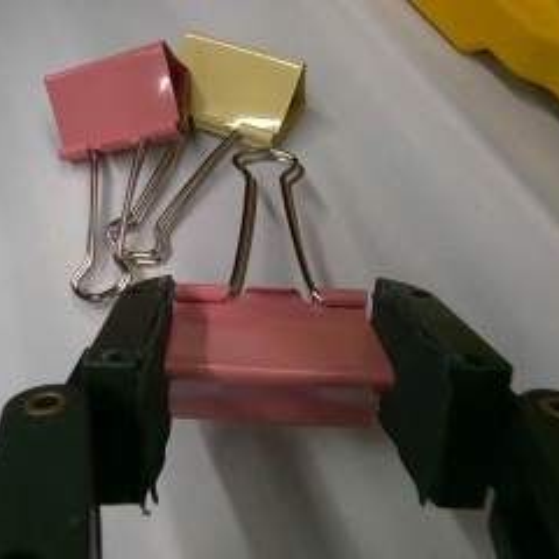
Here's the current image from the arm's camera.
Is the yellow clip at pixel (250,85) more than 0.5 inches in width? Yes.
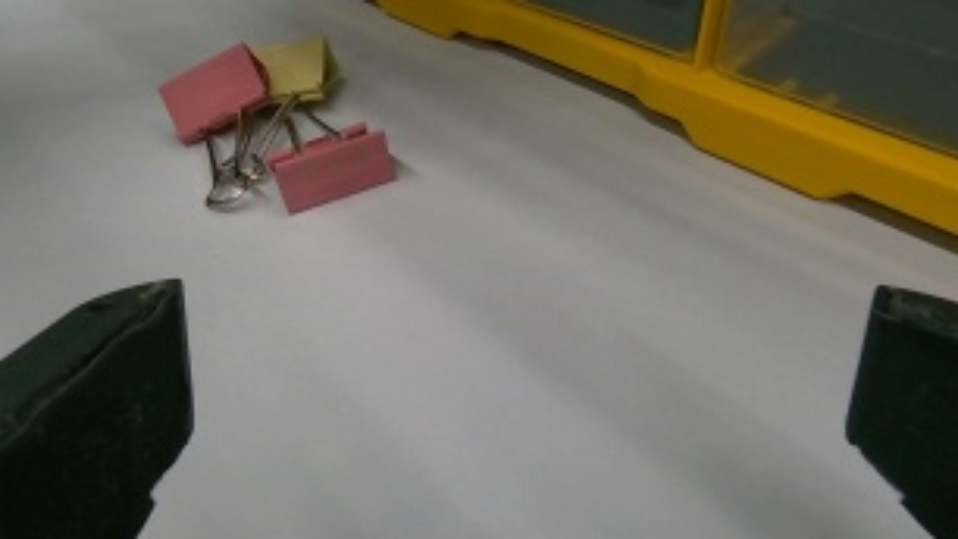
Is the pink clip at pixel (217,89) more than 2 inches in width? No.
